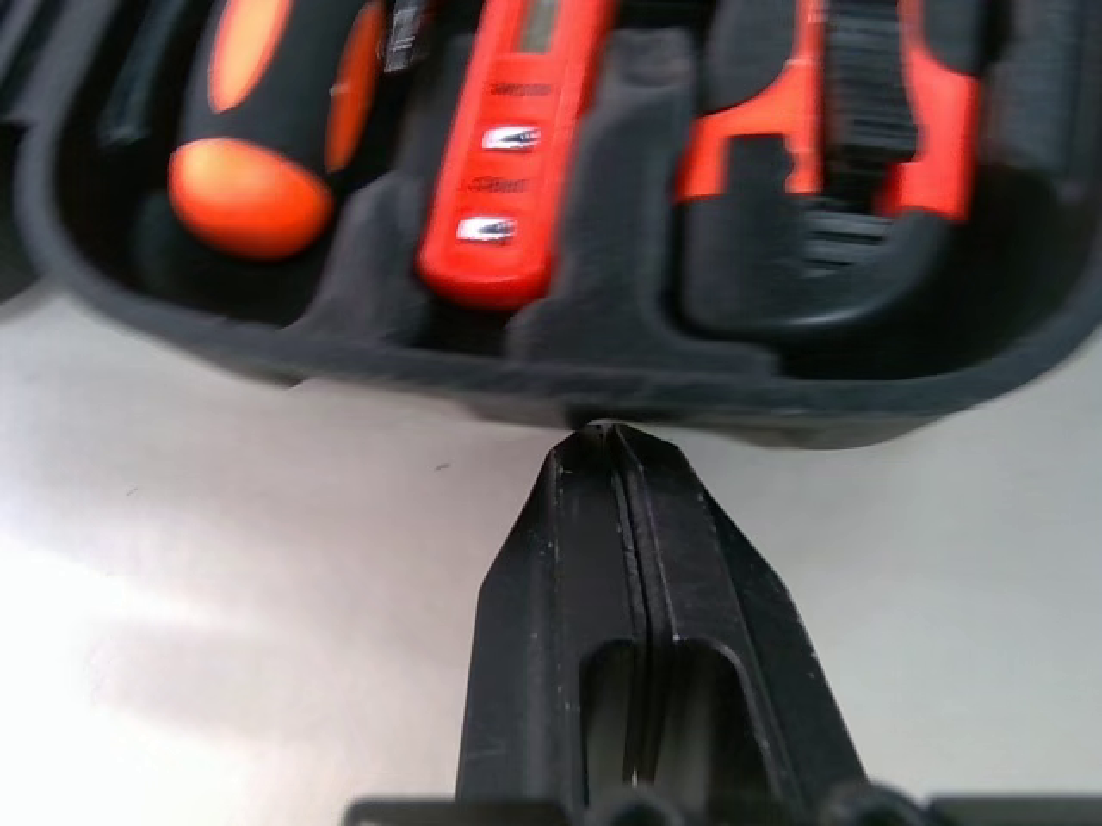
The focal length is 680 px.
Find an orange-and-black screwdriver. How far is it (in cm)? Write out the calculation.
Position in the image: (284, 78)
Edges: (191, 97), (359, 140)
Size in the image = √((359 − 191)² + (140 − 97)²) = 173 px
Real size ≈ 2.5 cm
Distance from the camera = focal length × real size ÷ size in the image = 680 × 2.5 ÷ 173 = 9.8 cm
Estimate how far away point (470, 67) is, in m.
0.108
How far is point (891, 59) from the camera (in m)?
0.102
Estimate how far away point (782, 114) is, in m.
0.101
